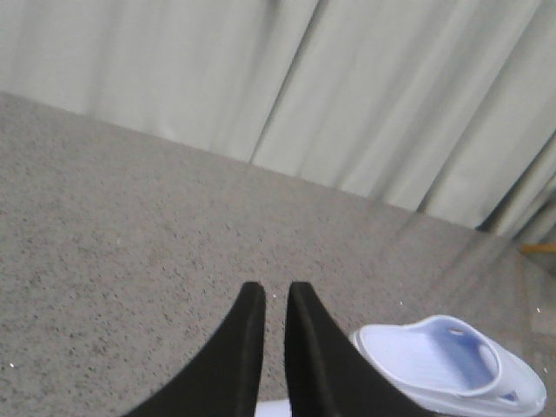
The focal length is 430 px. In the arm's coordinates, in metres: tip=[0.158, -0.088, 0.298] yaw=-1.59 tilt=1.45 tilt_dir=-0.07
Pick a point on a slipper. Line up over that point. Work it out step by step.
Slipper: pixel (453, 365)
Spot straight below the gripper: below the picture
Error right in the picture ≈ 0.294 m
Error up in the picture ≈ 0.231 m
Picture right, in the arm's axes = (cos(yaw), sin(yaw)) = (cos(-1.59), sin(-1.59)) = (-0.019, -1.000)
Picture up, in the arm's axes = (-sin(yaw), cos(yaw)) = (1.000, -0.019)
Move = error right × picture right + error up × picture up = 0.294 × (-0.019, -1.000) + 0.231 × (1.000, -0.019) = (0.225, -0.298) m
New position = tip + move = (0.158, -0.088) + (0.225, -0.298) = (0.383, -0.386) m
Length of the move = √(0.225² + (-0.298)²) = 0.373 m
Lined up already (within 0.02 m)? 0.373 ≥ 0.02, so no
